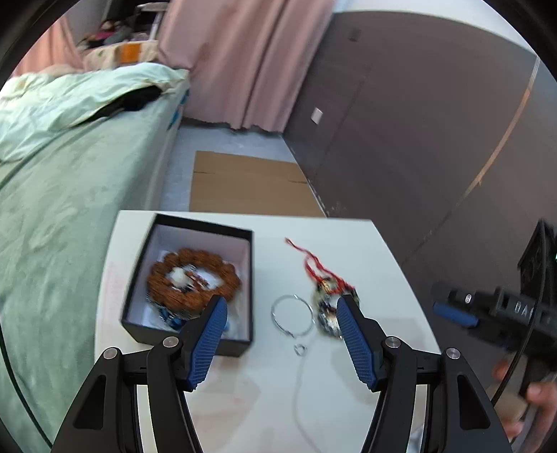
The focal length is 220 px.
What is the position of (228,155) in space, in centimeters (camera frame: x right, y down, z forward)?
(-30.8, -44.3, 130.1)

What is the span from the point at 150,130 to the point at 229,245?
0.447 meters

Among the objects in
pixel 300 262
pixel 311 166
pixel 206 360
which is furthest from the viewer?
pixel 311 166

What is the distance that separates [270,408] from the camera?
15.4cm

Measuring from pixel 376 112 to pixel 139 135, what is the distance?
0.909 metres

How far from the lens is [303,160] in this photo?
55.24 inches

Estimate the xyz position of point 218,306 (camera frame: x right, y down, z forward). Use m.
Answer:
(-0.031, 0.040, 0.103)

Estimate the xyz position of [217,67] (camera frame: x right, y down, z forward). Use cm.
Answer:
(-39.9, -104.7, 113.2)

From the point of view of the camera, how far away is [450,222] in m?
0.532

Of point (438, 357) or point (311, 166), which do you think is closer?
point (438, 357)

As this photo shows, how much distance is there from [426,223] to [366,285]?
1.610 ft

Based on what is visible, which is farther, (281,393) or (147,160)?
(147,160)

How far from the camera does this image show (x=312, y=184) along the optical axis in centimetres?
129.7

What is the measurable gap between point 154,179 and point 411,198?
0.851 m

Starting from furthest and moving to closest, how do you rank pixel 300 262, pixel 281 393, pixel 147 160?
1. pixel 147 160
2. pixel 300 262
3. pixel 281 393

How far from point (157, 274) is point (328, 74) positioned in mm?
1461

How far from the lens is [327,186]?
1.156 m

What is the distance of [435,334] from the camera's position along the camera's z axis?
520mm

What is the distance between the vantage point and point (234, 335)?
0.190 meters

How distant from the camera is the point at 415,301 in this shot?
0.301 meters

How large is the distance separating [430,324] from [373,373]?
2.369 feet

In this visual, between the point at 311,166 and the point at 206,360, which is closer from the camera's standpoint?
the point at 206,360

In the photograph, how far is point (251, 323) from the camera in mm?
159
